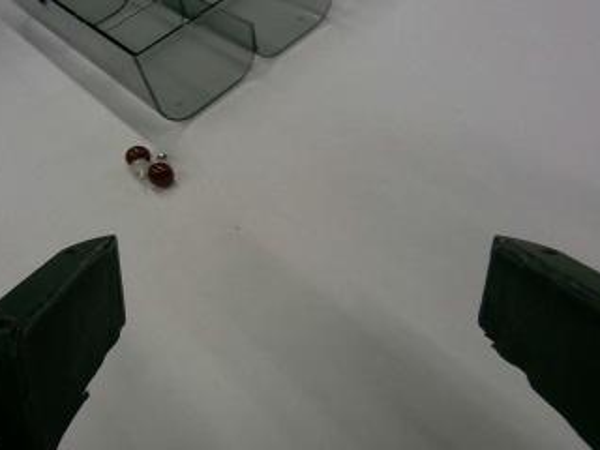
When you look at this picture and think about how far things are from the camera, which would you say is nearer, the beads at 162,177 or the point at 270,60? the beads at 162,177
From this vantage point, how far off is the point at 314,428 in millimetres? around 121 mm
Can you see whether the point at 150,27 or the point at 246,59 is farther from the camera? the point at 150,27
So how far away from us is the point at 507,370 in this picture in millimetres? around 129 mm
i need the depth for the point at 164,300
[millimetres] around 146 mm
